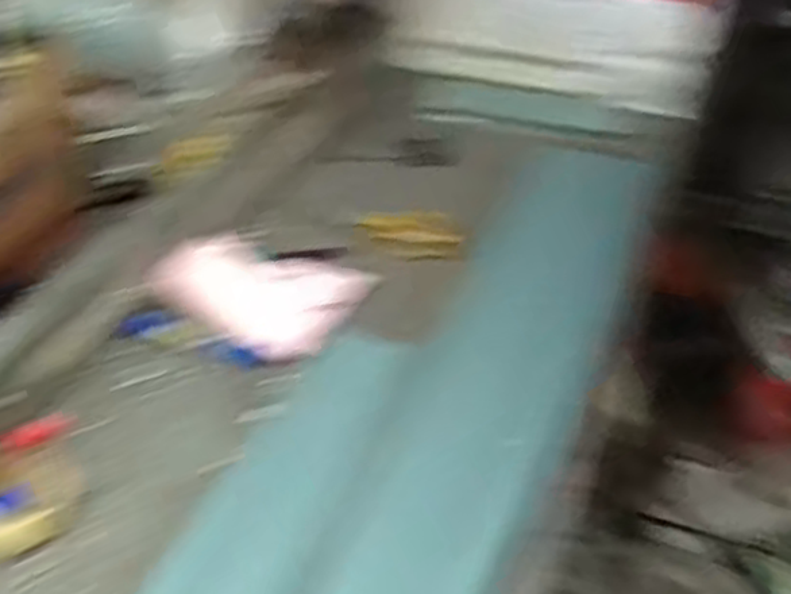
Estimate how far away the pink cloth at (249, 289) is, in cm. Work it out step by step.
Edge pixels: (151, 267), (343, 322)
Actual span ≈ 19.3 cm
Span in pixels = √((343 - 151)² + (322 - 267)²) = 200 px
Focal length ≈ 960 px
Depth = focal length · actual span / span in pixels = 960 · 19.3 / 200 = 92.6 cm
